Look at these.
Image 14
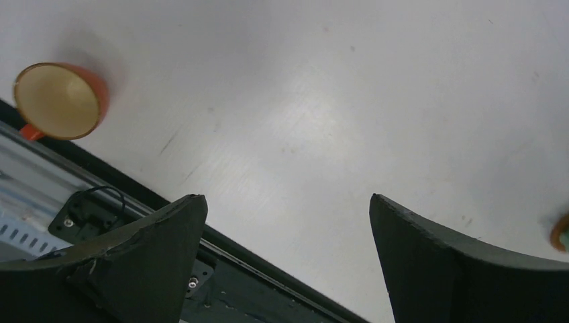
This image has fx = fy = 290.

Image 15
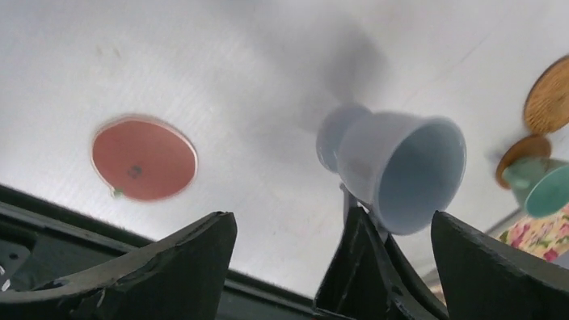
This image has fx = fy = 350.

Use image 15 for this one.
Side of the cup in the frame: right.
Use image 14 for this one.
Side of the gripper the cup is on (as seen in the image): left
